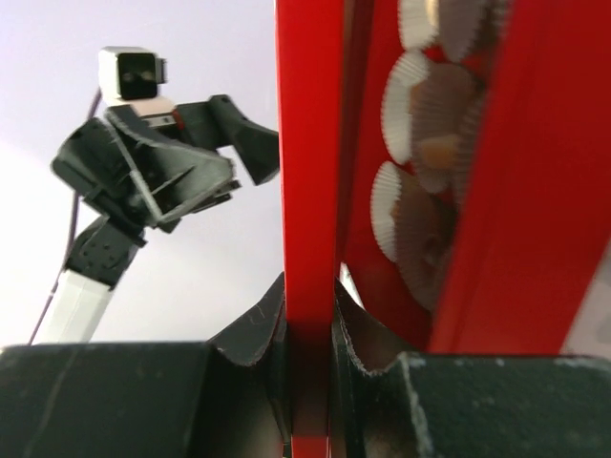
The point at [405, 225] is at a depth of 28cm.
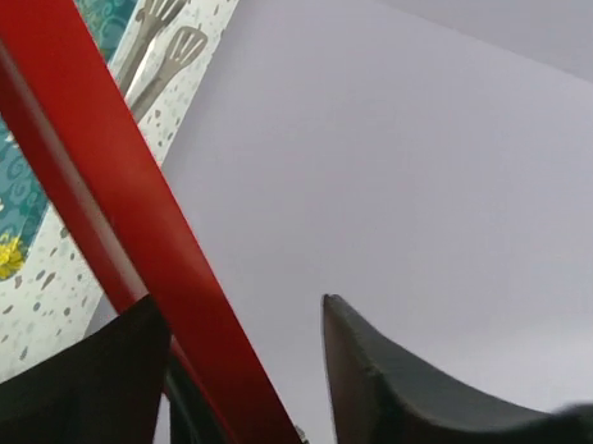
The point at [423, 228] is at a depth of 79cm.
